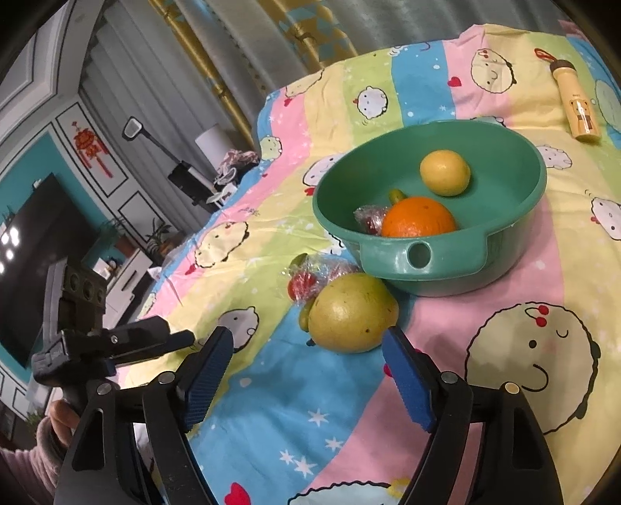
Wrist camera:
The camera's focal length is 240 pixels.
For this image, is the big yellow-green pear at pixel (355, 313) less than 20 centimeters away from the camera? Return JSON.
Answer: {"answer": true}
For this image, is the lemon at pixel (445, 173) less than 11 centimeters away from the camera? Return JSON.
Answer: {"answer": false}
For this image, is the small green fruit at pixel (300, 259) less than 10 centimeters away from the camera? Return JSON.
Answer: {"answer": false}
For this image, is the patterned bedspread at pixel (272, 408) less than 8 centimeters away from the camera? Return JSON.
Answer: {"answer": false}
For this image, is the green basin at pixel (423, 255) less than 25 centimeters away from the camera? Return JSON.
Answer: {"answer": true}
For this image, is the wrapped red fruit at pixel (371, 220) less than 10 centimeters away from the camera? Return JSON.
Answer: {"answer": false}
